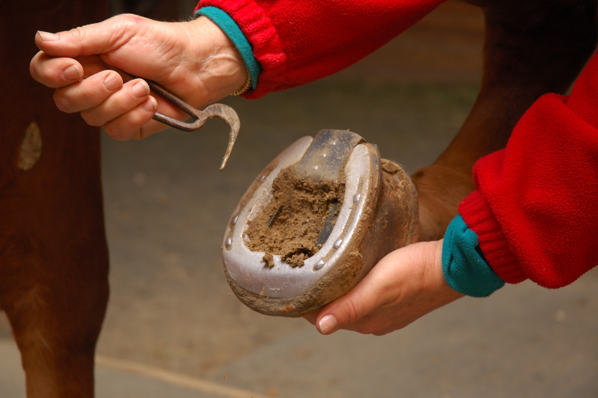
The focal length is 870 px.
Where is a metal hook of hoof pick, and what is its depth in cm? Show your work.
Pixel: (198, 116)
Edge pixels: (131, 76), (236, 135)
Span in the image = sqrt((236 - 131)^2 + (135 - 76)^2) = 120 px
Actual span ≈ 9.5 cm
Distance from the camera = focal length * actual span / span in the image = 870 * 9.5 / 120 = 68.9 cm
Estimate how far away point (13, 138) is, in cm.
74.8
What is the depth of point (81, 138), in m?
0.81
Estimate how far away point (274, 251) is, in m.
0.68
